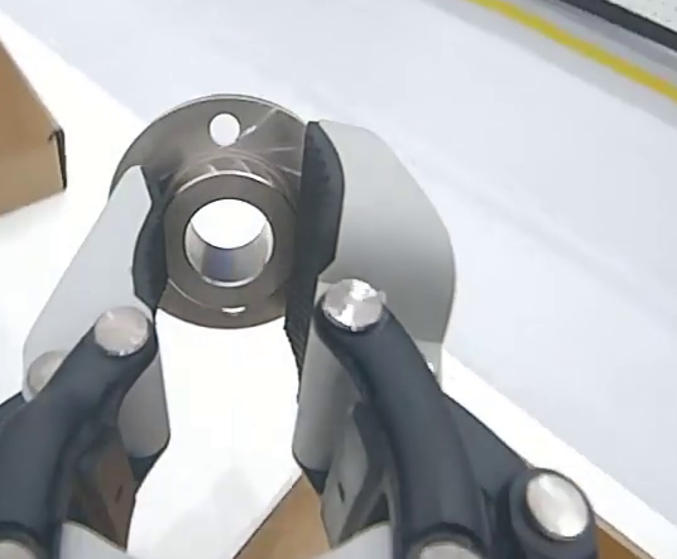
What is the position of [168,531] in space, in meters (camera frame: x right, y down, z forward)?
(-0.096, 0.140, 0.364)

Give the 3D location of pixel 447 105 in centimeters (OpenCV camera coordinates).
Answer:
(25.3, -38.7, 139.7)

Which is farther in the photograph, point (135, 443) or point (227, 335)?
point (227, 335)

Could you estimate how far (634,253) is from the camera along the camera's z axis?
1.262 metres

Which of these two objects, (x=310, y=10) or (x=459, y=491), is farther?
(x=310, y=10)

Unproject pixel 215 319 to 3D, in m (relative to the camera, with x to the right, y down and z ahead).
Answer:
(-0.027, 0.010, 0.135)

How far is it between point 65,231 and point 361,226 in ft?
1.340

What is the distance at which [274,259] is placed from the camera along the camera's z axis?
0.418 ft

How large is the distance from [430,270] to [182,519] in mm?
317

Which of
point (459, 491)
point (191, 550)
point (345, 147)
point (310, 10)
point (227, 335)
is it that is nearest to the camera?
point (459, 491)

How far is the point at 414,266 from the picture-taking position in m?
0.101

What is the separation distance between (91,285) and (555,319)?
1.122 meters

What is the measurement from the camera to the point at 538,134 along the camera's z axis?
4.603 feet

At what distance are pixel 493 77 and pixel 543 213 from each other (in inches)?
16.46

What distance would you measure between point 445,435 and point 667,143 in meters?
1.617

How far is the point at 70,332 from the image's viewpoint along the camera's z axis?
3.43 inches

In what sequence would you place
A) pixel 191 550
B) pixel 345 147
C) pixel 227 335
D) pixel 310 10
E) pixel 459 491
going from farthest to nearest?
pixel 310 10 > pixel 227 335 > pixel 191 550 > pixel 345 147 > pixel 459 491

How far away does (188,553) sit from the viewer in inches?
14.19

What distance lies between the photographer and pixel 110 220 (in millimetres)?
105

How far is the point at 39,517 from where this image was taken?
0.066m

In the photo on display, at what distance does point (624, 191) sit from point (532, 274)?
35.3 centimetres

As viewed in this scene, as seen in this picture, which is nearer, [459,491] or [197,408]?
[459,491]

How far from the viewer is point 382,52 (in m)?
1.456
